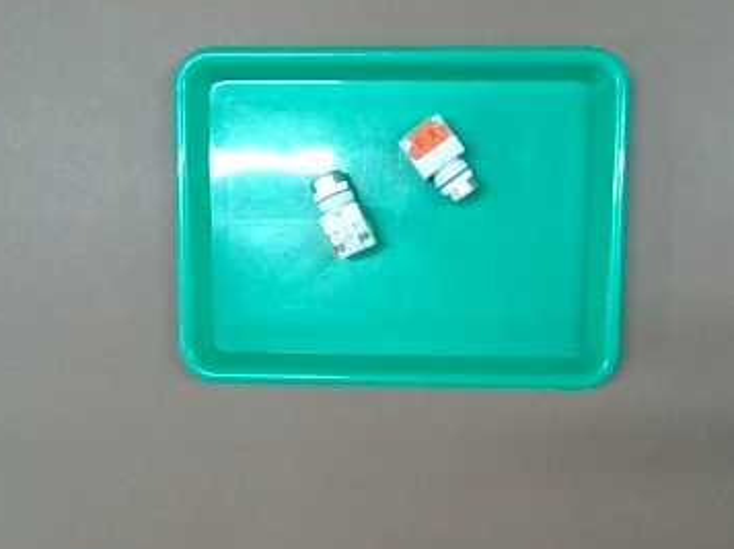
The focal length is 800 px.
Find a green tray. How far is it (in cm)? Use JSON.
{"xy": [492, 288], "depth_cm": 62.6}
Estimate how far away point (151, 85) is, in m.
0.62
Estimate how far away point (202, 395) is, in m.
0.65
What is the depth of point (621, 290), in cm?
62.1
